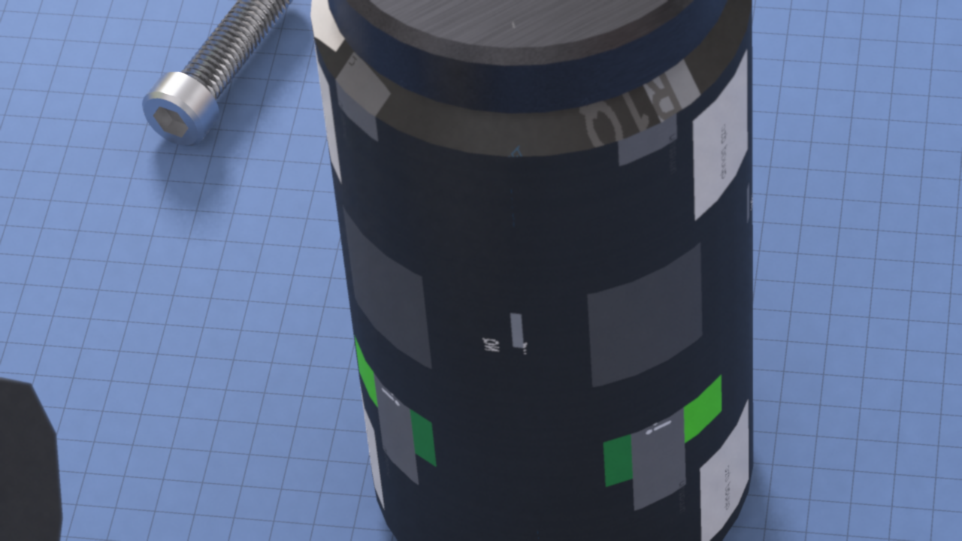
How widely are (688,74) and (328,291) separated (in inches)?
6.72

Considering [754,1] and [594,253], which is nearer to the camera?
[594,253]

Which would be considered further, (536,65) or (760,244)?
(760,244)

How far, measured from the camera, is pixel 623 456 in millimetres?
631

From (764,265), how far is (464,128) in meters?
0.169

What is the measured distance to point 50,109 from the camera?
30.26 inches

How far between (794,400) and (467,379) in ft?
0.354

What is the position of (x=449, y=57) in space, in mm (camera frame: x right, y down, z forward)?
(-5, -34, 560)

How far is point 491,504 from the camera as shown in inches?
25.26

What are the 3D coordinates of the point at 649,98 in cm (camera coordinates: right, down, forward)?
(2.8, -2.8, 57.2)

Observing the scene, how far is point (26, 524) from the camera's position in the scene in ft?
1.610

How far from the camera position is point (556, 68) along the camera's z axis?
0.559 m

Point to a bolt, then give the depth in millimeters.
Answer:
(209,73), 757 millimeters

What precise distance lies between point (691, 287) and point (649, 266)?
15 mm

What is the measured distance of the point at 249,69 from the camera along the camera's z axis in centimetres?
77.3

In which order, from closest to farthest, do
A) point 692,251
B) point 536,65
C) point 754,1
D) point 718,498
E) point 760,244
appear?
point 536,65
point 692,251
point 718,498
point 760,244
point 754,1

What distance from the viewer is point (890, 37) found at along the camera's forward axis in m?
0.768

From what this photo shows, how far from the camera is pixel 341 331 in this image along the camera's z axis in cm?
72.1
